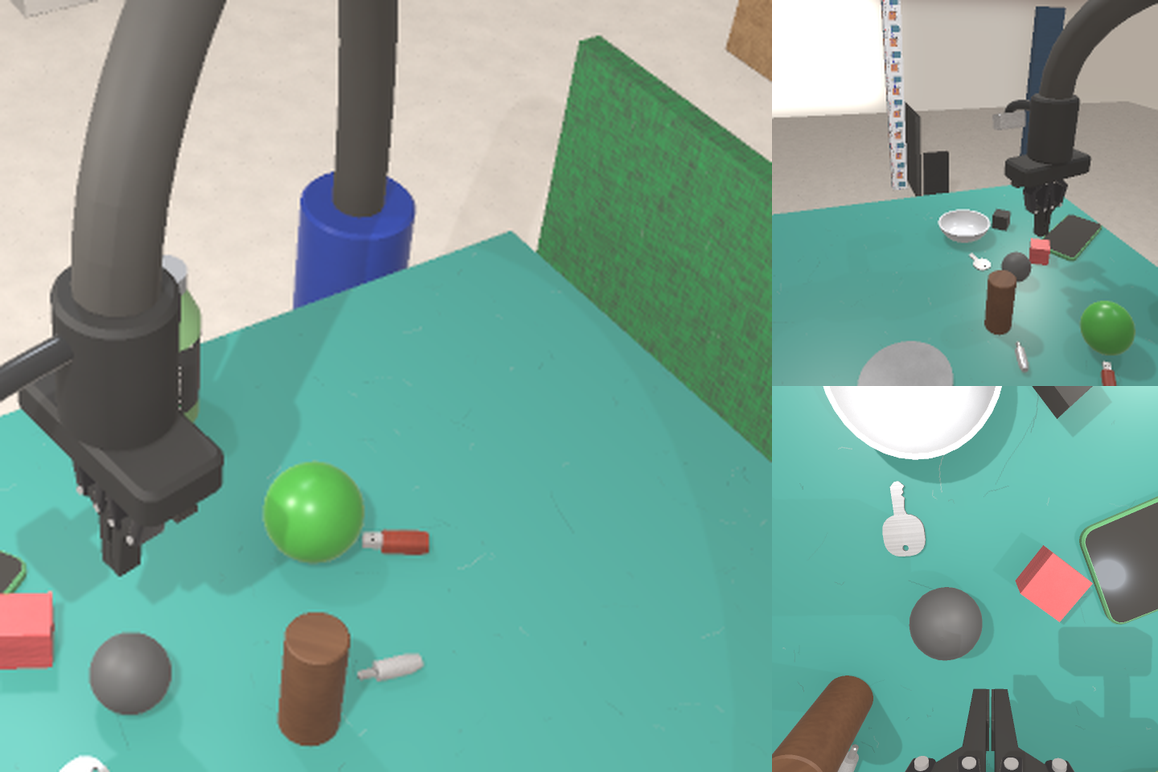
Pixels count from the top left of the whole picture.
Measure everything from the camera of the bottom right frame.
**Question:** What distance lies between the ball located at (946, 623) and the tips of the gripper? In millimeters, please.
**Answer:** 52 millimeters

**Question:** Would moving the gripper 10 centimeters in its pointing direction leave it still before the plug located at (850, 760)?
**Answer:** no

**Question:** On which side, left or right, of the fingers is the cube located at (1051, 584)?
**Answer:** right

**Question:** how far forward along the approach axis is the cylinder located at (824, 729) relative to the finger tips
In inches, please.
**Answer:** 1.0 inches

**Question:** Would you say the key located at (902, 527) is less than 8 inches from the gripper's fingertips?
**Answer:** yes

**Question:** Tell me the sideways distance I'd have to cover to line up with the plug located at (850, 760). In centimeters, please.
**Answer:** left: 10.6 centimeters

